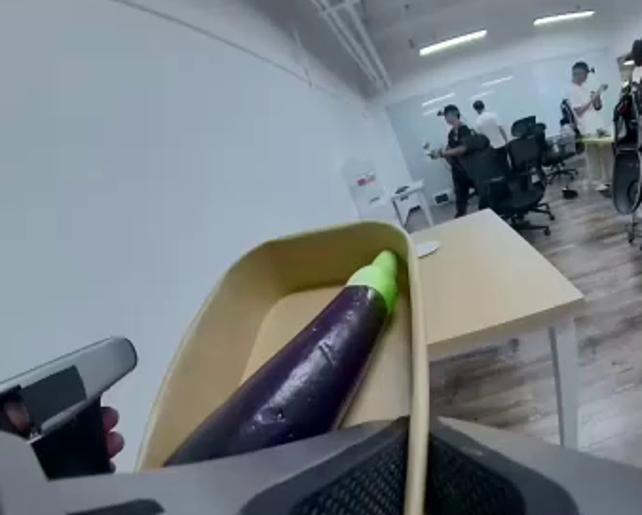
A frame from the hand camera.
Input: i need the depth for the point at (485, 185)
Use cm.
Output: approx. 222 cm
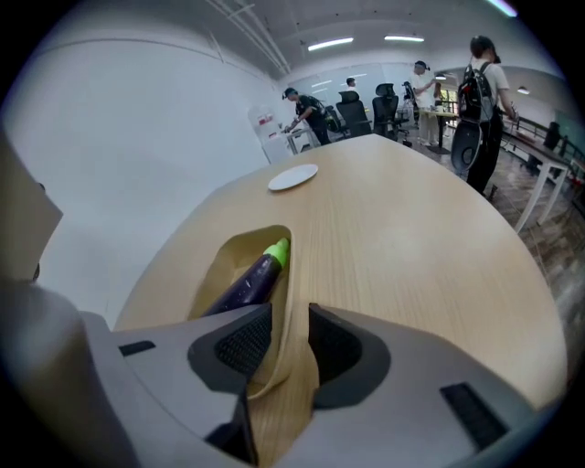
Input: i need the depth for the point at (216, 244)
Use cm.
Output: approx. 30 cm
